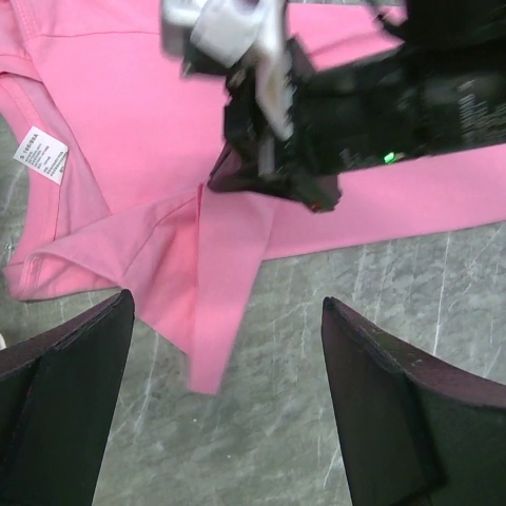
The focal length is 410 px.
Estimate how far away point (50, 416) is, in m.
0.086
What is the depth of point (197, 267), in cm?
35.6
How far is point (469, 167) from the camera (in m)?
0.473
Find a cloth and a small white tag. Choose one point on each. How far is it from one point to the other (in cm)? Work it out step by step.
Cloth: pixel (79, 71), depth ~ 34.2 cm
Small white tag: pixel (39, 152), depth ~ 32.6 cm
Offset across the image ~ 7.6 cm
Depth offset = 34.2 - 32.6 = 1.6 cm
Total distance = sqrt(offset across the image**2 + depth offset**2) = sqrt(7.6**2 + 1.6**2) = 7.8 cm
